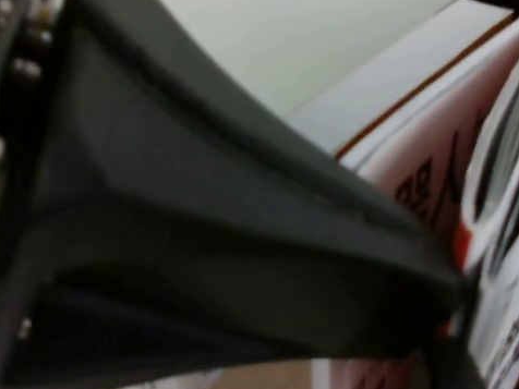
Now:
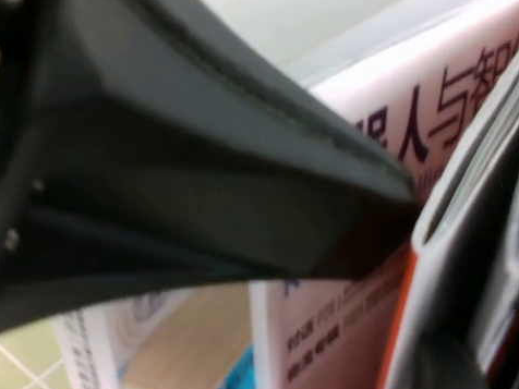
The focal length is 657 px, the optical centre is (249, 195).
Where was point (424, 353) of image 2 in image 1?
on the gripper
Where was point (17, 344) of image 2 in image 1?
hidden
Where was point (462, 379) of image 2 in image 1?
on the gripper
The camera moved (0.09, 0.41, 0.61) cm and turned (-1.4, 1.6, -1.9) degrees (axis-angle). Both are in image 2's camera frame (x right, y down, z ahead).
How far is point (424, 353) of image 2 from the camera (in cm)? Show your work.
Same point in image 1: it moves with the camera, so can't triangulate
Depth ~ 10.3 cm
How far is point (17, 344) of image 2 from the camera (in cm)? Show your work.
Same point in image 1: hidden, so can't triangulate
Depth ~ 40.1 cm
